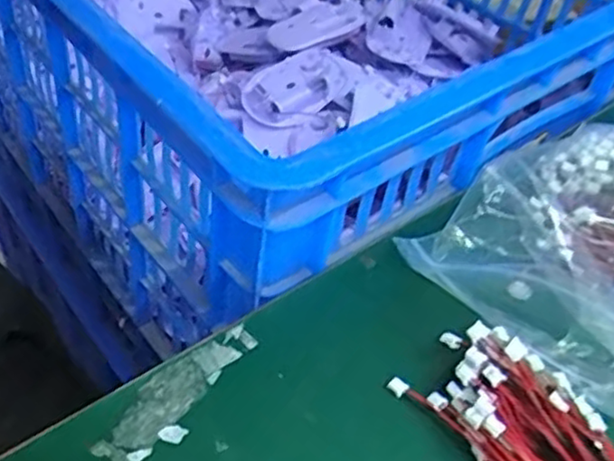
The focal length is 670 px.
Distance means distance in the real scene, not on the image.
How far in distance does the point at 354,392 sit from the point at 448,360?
43 millimetres

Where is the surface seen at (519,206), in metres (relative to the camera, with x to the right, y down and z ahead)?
(0.097, -0.012, 0.336)

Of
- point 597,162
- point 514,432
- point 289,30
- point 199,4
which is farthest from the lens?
point 199,4

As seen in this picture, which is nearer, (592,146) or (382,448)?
(382,448)

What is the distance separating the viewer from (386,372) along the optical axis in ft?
1.028

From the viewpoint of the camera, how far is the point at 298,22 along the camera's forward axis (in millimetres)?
636

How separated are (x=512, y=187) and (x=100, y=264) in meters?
0.361

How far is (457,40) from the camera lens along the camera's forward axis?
0.660 m

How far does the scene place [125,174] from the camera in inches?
17.06

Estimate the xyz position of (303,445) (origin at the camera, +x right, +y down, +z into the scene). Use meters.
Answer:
(-0.003, 0.088, 0.290)

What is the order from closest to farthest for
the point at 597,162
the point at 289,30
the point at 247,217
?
the point at 247,217 → the point at 597,162 → the point at 289,30

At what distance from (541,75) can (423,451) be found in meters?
0.207

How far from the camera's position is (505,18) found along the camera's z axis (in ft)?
2.211

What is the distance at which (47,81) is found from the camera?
0.479 meters

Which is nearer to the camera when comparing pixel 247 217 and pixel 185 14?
pixel 247 217

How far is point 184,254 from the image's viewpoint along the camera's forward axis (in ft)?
1.394

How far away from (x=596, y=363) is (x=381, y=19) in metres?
0.415

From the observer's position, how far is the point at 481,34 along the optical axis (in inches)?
26.06

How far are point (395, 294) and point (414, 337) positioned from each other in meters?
0.026

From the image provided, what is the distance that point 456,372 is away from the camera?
12.03 inches

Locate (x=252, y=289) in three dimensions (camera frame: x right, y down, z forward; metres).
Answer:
(-0.030, 0.030, 0.356)

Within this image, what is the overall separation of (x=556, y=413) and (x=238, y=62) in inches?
18.60

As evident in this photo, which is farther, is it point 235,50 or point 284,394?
point 235,50
